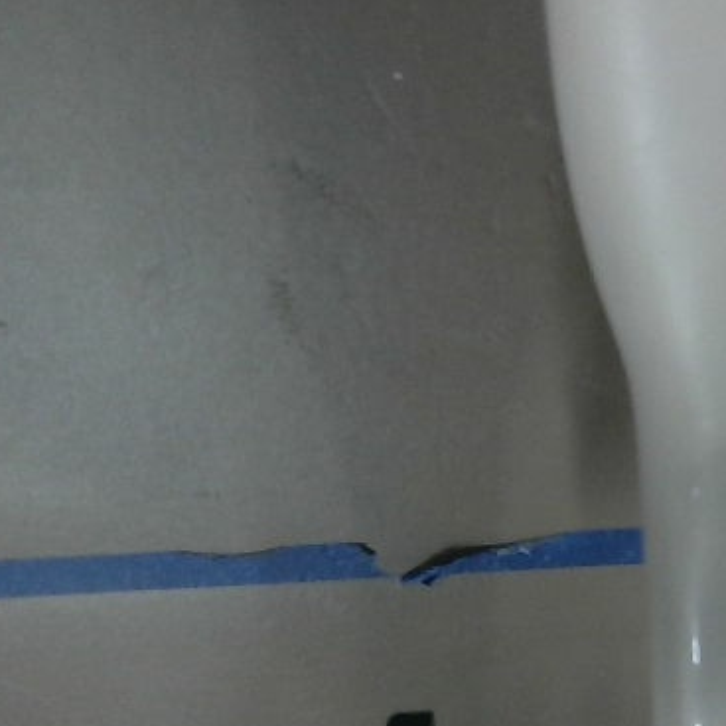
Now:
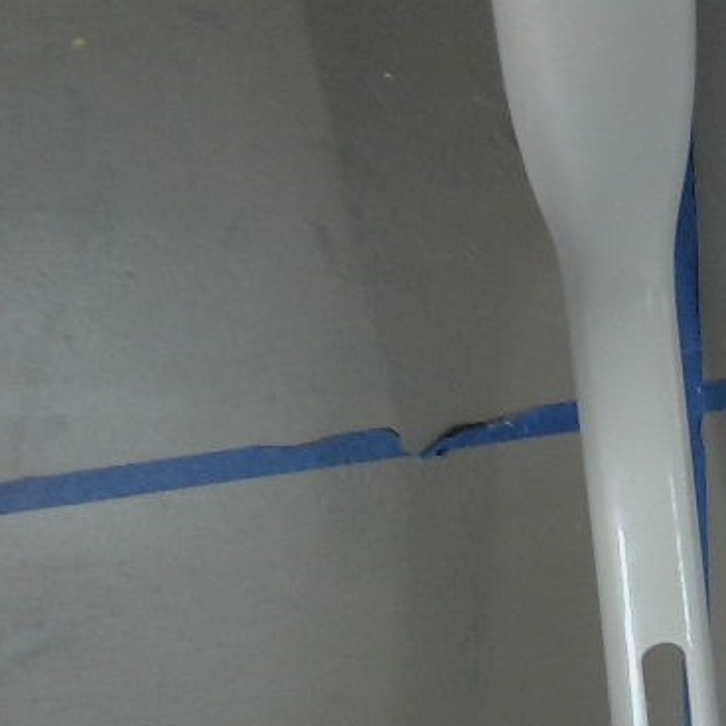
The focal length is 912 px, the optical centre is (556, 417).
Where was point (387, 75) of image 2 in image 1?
[397, 76]
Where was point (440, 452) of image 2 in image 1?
[430, 578]
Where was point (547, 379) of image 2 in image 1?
[582, 500]
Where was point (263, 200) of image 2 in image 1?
[200, 238]
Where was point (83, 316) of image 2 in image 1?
out of view
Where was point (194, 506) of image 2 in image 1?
[93, 616]
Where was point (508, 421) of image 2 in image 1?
[523, 546]
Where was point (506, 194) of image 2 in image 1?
[555, 259]
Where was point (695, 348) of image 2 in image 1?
out of view
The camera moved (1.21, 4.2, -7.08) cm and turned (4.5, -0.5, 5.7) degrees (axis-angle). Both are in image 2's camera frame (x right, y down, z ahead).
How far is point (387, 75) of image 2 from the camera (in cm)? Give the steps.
Same point in image 1: (397, 76)
Lens distortion: small
Without the rotation = (397, 76) rotated by (-4.5, 0.5, -5.7) degrees = (380, 172)
Parallax in y = 172 - 75 = 97 px
Pixels from centre = 172 - 417 = -245 px
Depth = (focal length × move down - pixels from centre × move ahead) / parallax = (912 × 4.2 - (-245) × (-7.08)) / 97 = (3830.4 - 1734.6) / 97 = 2095.8 / 97 = 21.6 cm
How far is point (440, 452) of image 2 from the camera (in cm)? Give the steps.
Same point in image 1: (430, 578)
Lens distortion: small
Without the rotation = (430, 578) rotated by (-4.5, 0.5, -5.7) degrees = (456, 664)
Parallax in y = 664 - 452 = 212 px
Pixels from centre = 664 - 417 = 247 px
Depth = (focal length × move down - pixels from centre × move ahead) / parallax = (912 × 4.2 - 247 × (-7.08)) / 212 = (3830.4 - (-1748.76)) / 212 = 5579.16 / 212 = 26.3 cm
